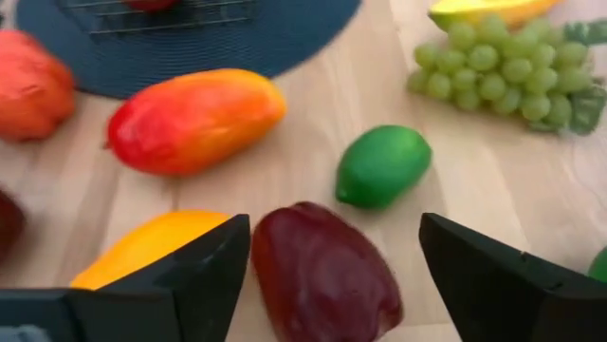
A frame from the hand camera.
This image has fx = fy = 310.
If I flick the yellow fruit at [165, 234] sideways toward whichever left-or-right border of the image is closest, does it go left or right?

left

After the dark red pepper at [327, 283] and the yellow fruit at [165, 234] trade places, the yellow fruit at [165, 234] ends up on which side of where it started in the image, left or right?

right

